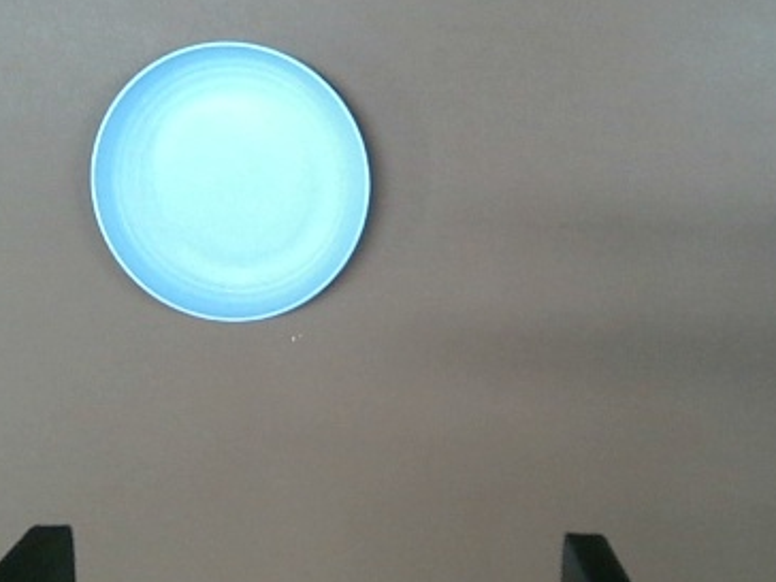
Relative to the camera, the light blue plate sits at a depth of 23.8 inches.
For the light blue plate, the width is 7.9 inches.
